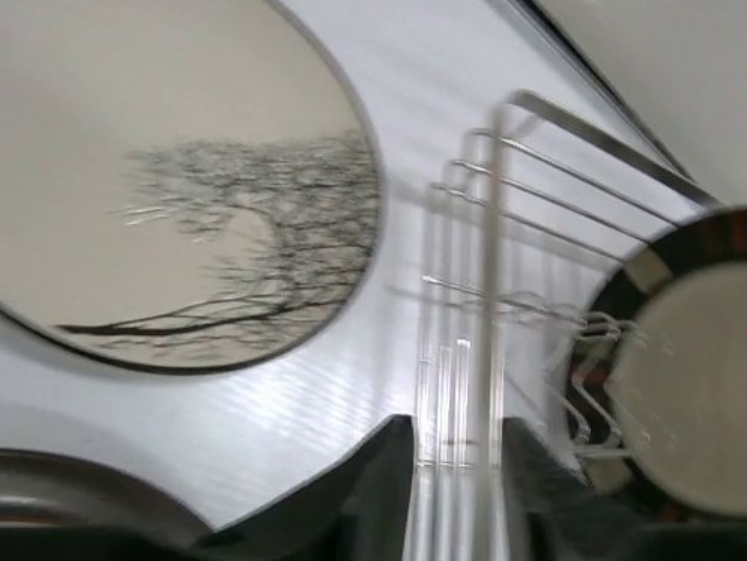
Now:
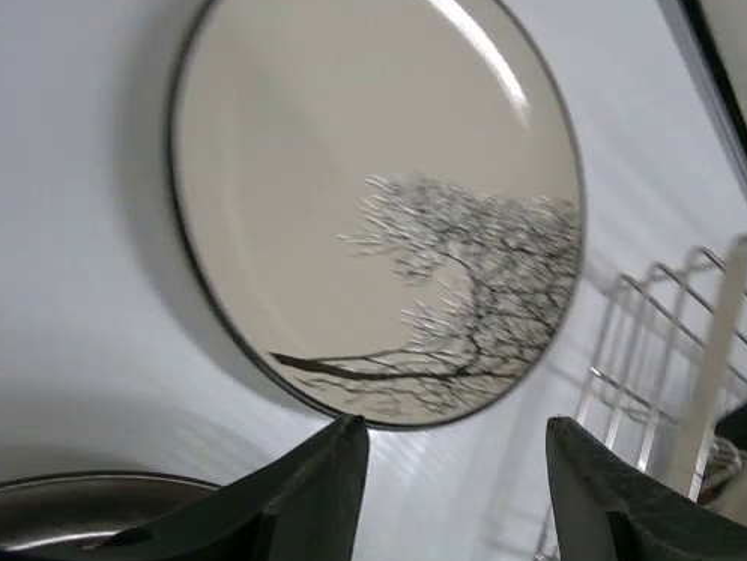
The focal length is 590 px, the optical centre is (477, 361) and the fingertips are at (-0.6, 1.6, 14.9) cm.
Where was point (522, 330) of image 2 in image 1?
[339, 257]
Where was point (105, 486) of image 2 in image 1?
out of view
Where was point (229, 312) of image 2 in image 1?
out of view
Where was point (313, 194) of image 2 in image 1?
[68, 178]
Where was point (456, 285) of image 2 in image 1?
[254, 231]
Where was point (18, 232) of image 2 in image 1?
out of view
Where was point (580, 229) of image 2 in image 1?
[372, 151]
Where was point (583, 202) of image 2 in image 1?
[368, 127]
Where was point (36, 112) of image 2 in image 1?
out of view
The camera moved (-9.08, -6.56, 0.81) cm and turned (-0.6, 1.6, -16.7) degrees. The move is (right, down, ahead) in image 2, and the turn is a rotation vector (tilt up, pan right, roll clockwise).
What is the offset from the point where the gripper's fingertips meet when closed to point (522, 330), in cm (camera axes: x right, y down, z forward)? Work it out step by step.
Match in image 1: (339, 257)
Lens distortion: small
Corrected for the turn = (339, 257) rotated by (0.6, -1.6, 16.7) degrees = (358, 212)
Disparity in x = 358 - 522 = -164 px
Pixels from centre = 358 - 477 = -119 px
Depth = (focal length * move right - pixels from centre * move ahead) / disparity = (590 * (-9.08) - (-119) * 0.81) / (-164) = (-5357.2 - (-96.39)) / (-164) = -5260.81 / (-164) = 32.1 cm
Right of the camera = (x - centre x) * depth / focal length = (522 - 477) * 32.1 / 590 = 2.4 cm
Down from the camera = (y - centre y) * depth / focal length = (330 - 361) * 32.1 / 590 = -1.7 cm
From the fingertips = (right, down, depth) - fingertips = (2.4, -1.7, 32.1) - (-0.6, 1.6, 14.9) = (3.0, -3.3, 17.2) cm
Would the fingertips close on that exact spot? no
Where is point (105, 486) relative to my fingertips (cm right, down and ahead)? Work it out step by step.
Match in image 1: out of view, so can't triangulate
Estimated depth ≈ 19.1 cm
Right of the camera ≈ -12.2 cm
Down from the camera ≈ 4.1 cm
From the fingertips = (right, down, depth) - fingertips = (-12.2, 4.1, 19.1) - (-0.6, 1.6, 14.9) = (-11.6, 2.5, 4.2) cm
Would the fingertips close on that exact spot? no
